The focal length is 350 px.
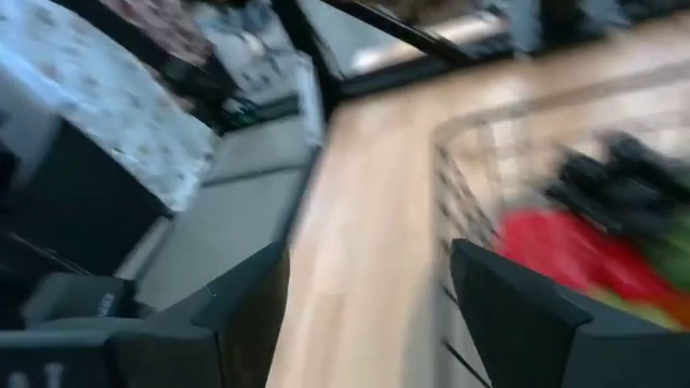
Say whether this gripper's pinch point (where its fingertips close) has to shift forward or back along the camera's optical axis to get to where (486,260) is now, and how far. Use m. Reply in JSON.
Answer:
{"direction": "back", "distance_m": 0.022}

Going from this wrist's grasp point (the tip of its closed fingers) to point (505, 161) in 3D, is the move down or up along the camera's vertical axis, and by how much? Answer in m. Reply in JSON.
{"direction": "up", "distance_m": 0.053}

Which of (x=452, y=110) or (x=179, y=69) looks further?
(x=179, y=69)

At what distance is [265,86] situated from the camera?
3273mm

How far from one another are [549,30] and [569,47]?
3.6cm

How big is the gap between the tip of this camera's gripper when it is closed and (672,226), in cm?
15.4

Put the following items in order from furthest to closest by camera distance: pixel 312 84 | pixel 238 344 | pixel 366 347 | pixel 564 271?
pixel 312 84 → pixel 366 347 → pixel 564 271 → pixel 238 344

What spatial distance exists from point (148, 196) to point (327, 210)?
2.021 m

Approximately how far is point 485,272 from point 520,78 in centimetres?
47.0

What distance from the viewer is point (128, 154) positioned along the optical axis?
2.073 metres

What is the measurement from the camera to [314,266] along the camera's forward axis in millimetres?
391

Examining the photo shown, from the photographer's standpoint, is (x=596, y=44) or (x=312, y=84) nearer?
(x=596, y=44)

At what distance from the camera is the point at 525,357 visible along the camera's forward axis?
0.072 metres

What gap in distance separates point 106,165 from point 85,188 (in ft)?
0.580

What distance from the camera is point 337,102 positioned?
0.621 meters

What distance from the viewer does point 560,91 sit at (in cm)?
42.3

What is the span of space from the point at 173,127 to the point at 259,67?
131.9 cm

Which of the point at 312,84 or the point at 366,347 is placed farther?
the point at 312,84

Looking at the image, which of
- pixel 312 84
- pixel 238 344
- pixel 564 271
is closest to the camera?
pixel 238 344

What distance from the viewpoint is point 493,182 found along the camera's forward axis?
14.56 inches

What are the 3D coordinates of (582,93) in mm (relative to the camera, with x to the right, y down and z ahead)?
(281, -116, 405)

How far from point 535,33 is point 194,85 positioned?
565mm

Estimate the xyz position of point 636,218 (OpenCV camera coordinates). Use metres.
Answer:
(0.150, 0.013, 0.176)

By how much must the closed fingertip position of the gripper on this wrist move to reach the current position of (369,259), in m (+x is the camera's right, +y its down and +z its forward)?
(0.017, 0.052, 0.258)

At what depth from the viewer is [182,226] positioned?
2094 mm

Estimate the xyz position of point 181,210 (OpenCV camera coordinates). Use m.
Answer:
(-1.063, 0.122, 2.283)

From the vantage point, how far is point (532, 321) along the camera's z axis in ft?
0.228
